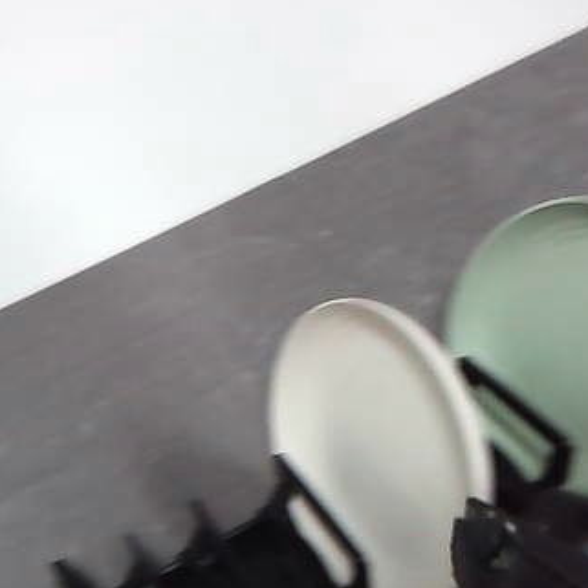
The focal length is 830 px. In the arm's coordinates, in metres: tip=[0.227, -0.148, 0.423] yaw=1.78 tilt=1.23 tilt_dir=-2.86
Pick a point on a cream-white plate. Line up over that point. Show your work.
Cream-white plate: at (372, 455)
Where the gripper would land: below the picture
Gap right in the picture: about 0.061 m
Gap up in the picture: about 0.304 m
Picture right, in the arm's axes = (cos(yaw), sin(yaw)) = (cos(1.78), sin(1.78)) = (-0.208, 0.978)
Picture up, in the arm's axes = (-sin(yaw), cos(yaw)) = (-0.978, -0.208)
Move = gap right * picture right + gap up * picture up = 0.061 * (-0.208, 0.978) + 0.304 * (-0.978, -0.208) = (-0.310, -0.004) m
Goal = tip + move = (0.227, -0.148) + (-0.310, -0.004) = (-0.083, -0.152) m
Distance to move = sqrt((-0.310)^2 + (-0.004)^2) = 0.310 m
Lined up already (within 0.02 m)? 0.310 >= 0.02, so no
